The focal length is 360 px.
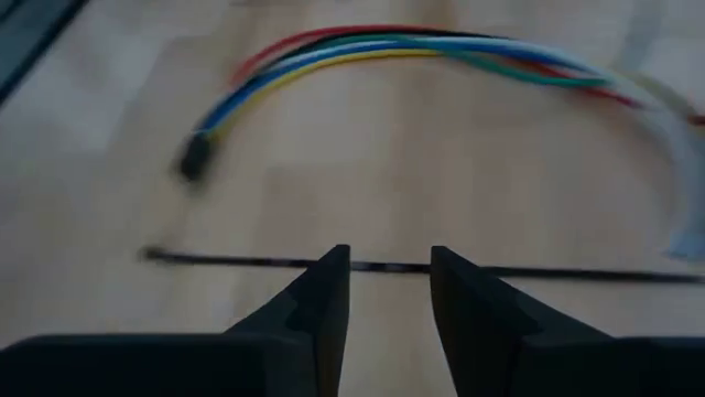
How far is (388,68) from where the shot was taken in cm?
27.8

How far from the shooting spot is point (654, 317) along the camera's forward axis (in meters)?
0.178

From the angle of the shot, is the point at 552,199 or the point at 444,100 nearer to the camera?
the point at 552,199

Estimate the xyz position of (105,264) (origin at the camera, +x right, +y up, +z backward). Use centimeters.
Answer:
(-15.4, -3.9, -21.8)

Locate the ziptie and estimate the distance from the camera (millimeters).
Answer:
(220, 261), 212 millimeters

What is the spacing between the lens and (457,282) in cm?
8.0

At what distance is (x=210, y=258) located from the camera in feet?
0.699

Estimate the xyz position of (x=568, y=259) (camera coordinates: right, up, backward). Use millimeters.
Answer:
(115, -32, -192)

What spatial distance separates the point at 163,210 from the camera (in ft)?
0.762

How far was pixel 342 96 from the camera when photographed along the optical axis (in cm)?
26.8

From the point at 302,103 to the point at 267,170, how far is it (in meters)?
0.063

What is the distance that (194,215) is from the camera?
22.7 cm

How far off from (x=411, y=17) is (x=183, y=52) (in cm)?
20.4

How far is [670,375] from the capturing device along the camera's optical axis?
36mm

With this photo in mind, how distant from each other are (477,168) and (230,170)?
0.533 ft

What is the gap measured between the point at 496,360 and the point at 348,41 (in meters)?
0.278

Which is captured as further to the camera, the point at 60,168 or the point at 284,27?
the point at 284,27

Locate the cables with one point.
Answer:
(387, 50)
